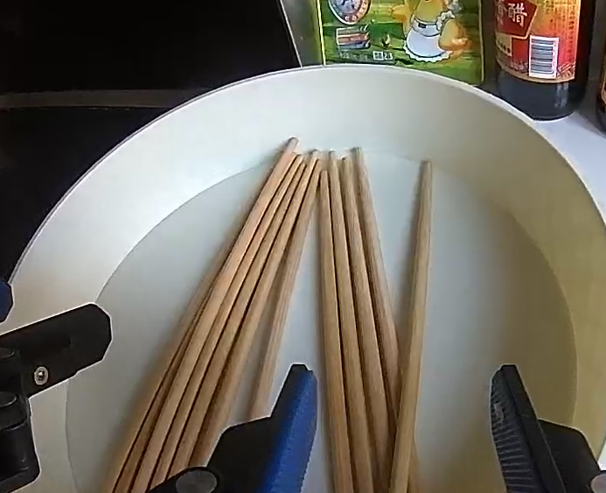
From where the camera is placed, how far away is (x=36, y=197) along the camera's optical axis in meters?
0.41

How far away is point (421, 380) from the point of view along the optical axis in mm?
224

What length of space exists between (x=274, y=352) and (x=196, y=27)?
263mm

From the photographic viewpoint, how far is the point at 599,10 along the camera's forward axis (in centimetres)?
27.2

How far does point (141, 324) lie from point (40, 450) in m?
0.09

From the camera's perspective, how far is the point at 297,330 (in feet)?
0.84

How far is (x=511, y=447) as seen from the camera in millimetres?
90

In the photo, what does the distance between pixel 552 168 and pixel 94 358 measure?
0.636ft

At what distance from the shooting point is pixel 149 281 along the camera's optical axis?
0.995 feet

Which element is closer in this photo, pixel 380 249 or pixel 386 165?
pixel 380 249

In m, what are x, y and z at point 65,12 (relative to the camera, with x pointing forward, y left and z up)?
(0.433, 0.229, 0.212)

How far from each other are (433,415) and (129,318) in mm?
174

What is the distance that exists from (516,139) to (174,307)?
0.640 ft

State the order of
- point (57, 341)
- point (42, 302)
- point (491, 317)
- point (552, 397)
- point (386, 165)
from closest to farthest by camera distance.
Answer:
point (57, 341) → point (552, 397) → point (491, 317) → point (42, 302) → point (386, 165)

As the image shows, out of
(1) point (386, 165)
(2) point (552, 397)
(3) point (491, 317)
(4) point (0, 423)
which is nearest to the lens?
(4) point (0, 423)

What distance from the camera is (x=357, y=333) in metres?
0.24

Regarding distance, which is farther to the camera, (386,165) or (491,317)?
(386,165)

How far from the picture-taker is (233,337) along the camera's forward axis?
26.0 cm

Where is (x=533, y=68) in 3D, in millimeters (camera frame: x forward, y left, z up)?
(296, -138, 111)

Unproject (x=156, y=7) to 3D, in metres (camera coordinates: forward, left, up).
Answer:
(0.382, 0.121, 0.184)

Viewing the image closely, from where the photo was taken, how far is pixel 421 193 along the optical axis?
28.4cm

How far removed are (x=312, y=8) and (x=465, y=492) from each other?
1.117ft
